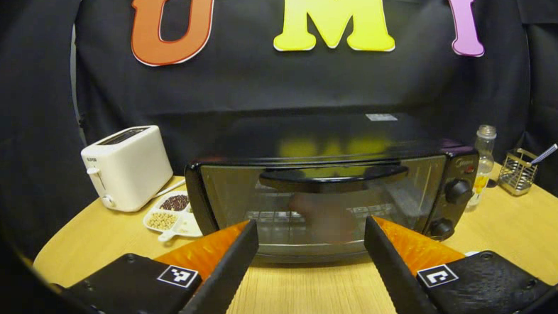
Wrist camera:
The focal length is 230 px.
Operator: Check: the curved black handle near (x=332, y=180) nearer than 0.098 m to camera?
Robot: No.
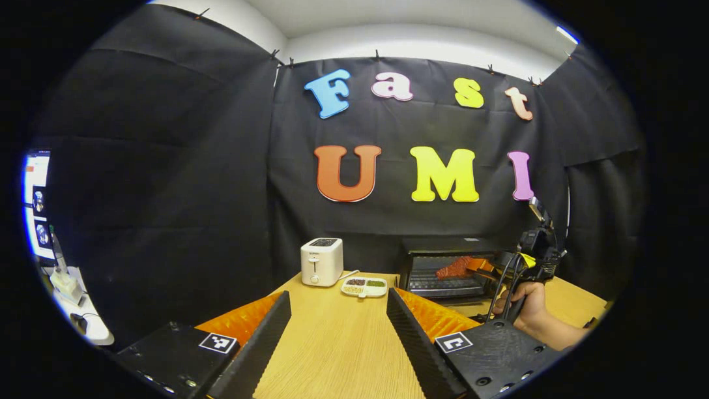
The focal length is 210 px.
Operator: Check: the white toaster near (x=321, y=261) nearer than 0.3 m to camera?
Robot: No.
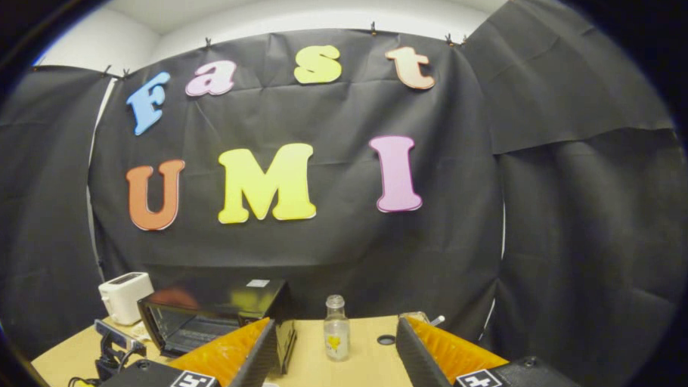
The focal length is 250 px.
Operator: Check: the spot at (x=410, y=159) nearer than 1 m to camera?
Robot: Yes.
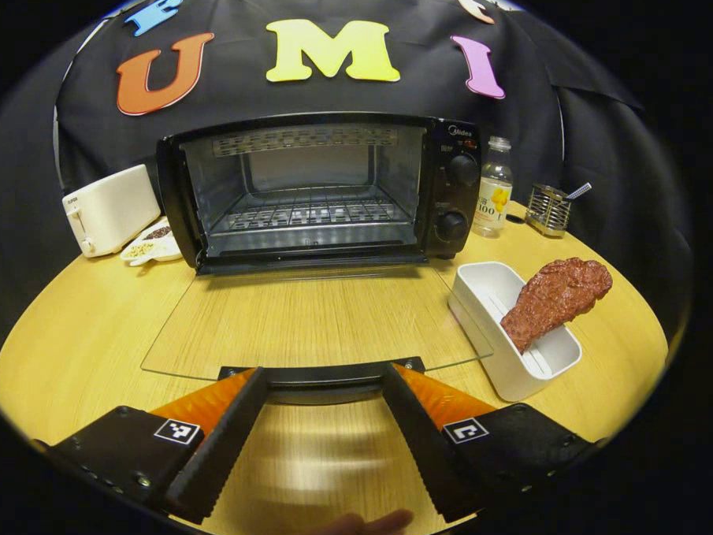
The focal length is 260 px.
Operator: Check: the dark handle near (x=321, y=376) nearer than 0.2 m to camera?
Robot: Yes.
